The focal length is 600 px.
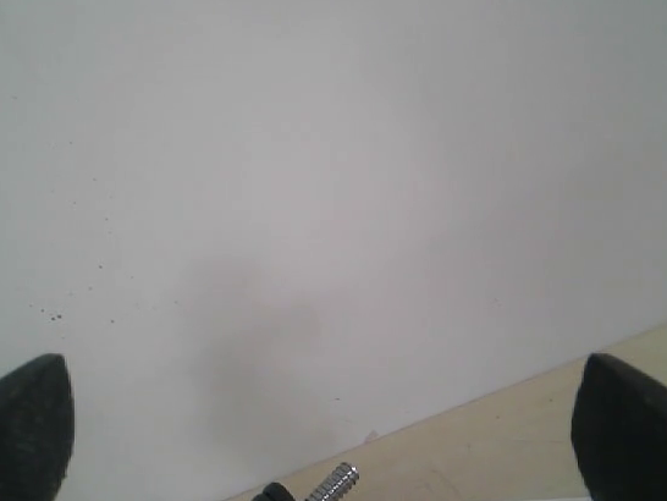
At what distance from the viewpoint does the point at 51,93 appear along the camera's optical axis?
0.69 meters

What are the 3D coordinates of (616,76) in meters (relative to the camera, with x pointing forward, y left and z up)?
(0.594, -0.277, 0.171)

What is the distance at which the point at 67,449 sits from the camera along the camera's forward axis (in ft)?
0.39

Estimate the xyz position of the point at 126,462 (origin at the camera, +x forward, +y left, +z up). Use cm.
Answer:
(82.9, 28.1, -28.7)

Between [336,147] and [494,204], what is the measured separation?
0.595ft

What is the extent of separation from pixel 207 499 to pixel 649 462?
2.696 feet

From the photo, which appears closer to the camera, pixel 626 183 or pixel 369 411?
pixel 626 183

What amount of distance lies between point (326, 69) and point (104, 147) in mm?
279

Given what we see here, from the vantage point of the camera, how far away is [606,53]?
1.936ft

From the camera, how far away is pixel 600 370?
111 millimetres

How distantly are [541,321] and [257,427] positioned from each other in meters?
0.38

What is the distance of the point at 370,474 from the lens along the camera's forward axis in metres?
0.69

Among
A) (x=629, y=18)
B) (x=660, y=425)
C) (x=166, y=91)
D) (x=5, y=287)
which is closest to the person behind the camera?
(x=660, y=425)

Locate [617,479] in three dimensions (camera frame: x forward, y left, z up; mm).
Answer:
(104, -48, -39)

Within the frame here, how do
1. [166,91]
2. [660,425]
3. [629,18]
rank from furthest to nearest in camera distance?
[166,91] → [629,18] → [660,425]

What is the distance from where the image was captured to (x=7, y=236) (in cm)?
75.7

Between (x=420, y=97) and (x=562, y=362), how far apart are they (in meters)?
0.34

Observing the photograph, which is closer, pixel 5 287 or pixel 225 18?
pixel 225 18

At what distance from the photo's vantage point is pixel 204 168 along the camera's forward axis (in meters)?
0.69

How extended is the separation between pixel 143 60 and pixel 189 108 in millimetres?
72

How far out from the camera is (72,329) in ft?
2.56

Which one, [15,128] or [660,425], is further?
[15,128]

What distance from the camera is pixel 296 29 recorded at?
62.8cm
